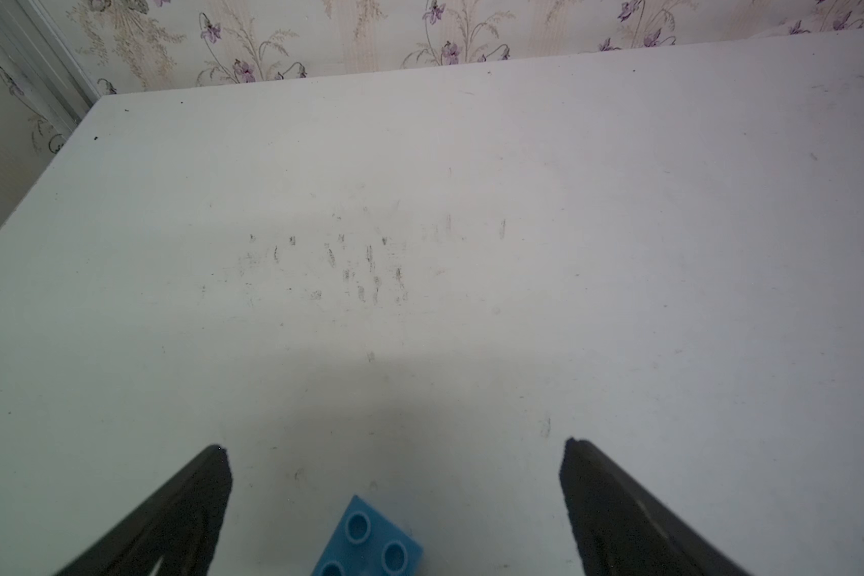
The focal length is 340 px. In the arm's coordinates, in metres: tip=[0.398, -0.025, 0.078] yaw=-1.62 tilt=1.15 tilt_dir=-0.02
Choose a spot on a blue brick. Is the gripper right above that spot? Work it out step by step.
Blue brick: pixel (369, 549)
Going straight down, the gripper lands at: (411, 495)
Gap right in the picture ≈ -0.014 m
Gap up in the picture ≈ -0.018 m
Picture right, in the arm's axes = (cos(yaw), sin(yaw)) = (cos(-1.62), sin(-1.62)) = (-0.049, -0.999)
Picture up, in the arm's axes = (-sin(yaw), cos(yaw)) = (0.999, -0.049)
Move = gap right · picture right + gap up · picture up = -0.014 · (-0.049, -0.999) + (-0.018) · (0.999, -0.049) = (-0.017, 0.015) m
New position = tip + move = (0.398, -0.025) + (-0.017, 0.015) = (0.381, -0.010) m
Distance to move = √((-0.017)² + 0.015²) = 0.023 m
Lined up (within 0.02 m)? 0.023 ≥ 0.02, so no
